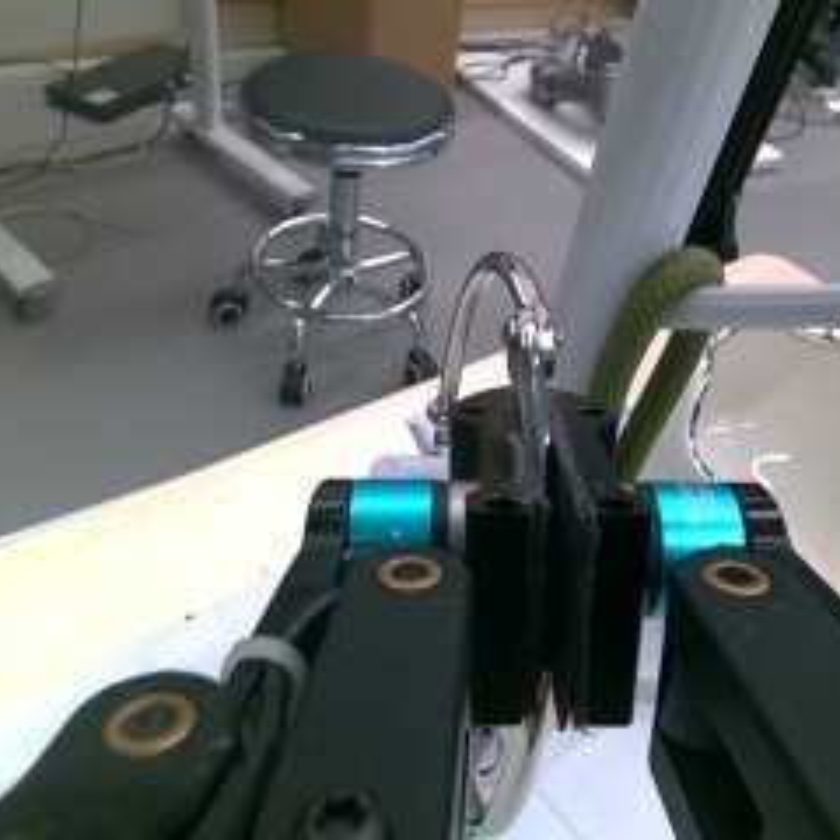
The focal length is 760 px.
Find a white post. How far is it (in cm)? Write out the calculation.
Location: (663, 159)
Edges: (593, 164), (697, 206)
Span in the image = √((697 - 593)² + (206 - 164)²) = 112 px
True span ≈ 1.9 cm
Depth = focal length × true span / span in the image = 760 × 1.9 / 112 = 12.9 cm
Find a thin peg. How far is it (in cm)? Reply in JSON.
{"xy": [803, 306], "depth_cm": 11.9}
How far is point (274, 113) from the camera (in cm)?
103.6
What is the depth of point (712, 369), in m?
0.293
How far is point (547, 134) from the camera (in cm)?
210.7
